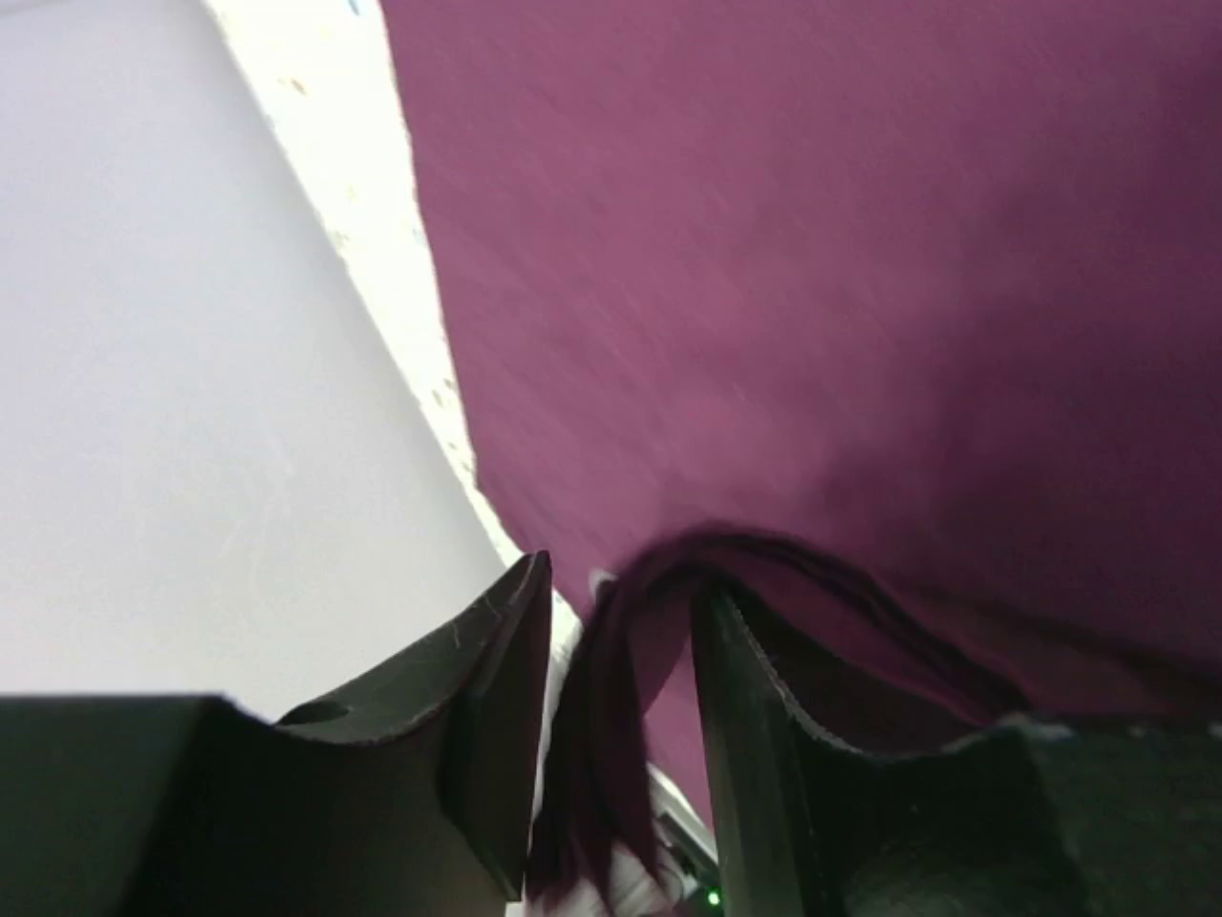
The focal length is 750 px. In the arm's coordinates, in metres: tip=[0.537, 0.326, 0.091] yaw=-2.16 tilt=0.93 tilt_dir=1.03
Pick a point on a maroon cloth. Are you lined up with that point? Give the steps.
Maroon cloth: at (850, 276)
Spot straight below the gripper: (856, 409)
Offset right in the image ≈ -0.011 m
Offset up in the image ≈ 0.032 m
Image right, in the arm's axes = (cos(yaw), sin(yaw)) = (cos(-2.16), sin(-2.16)) = (-0.556, -0.831)
Image up, in the arm's axes = (-sin(yaw), cos(yaw)) = (0.831, -0.556)
Move = offset right × image right + offset up × image up = -0.011 × (-0.556, -0.831) + 0.032 × (0.831, -0.556) = (0.033, -0.009) m
New position = tip + move = (0.537, 0.326) + (0.033, -0.009) = (0.570, 0.317) m
Length of the move = √(0.033² + (-0.009)²) = 0.034 m
Lined up (within 0.02 m)? 0.034 ≥ 0.02, so no
